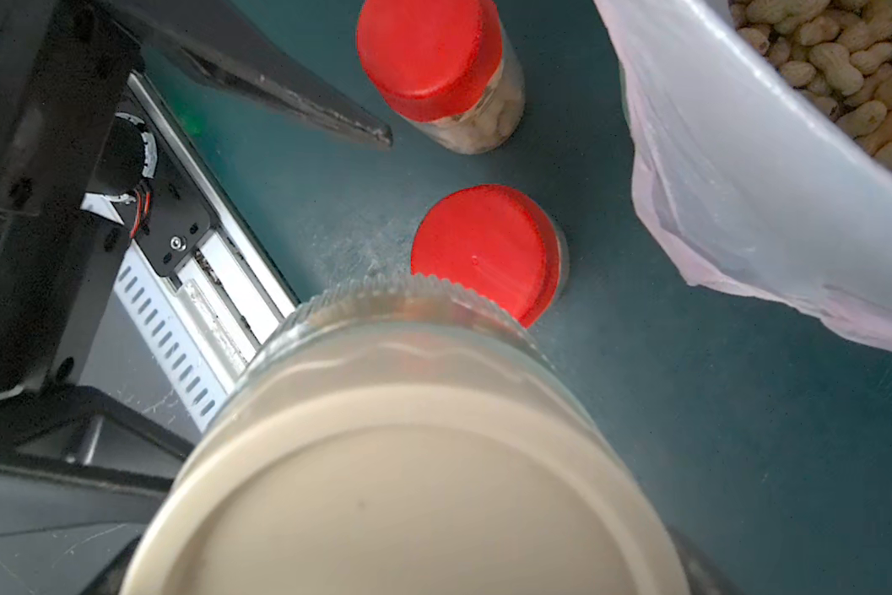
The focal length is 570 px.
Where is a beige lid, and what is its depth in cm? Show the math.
Position in the image: (408, 583)
Opposite edges: (142, 543), (671, 543)
Size in the image = 671 - 142 = 529 px
Real size ~ 6.7 cm
Depth = focal length * real size / size in the image = 570 * 6.7 / 529 = 7.2 cm
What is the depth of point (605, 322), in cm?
37.1
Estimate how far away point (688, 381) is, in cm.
35.4
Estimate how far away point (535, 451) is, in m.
0.070
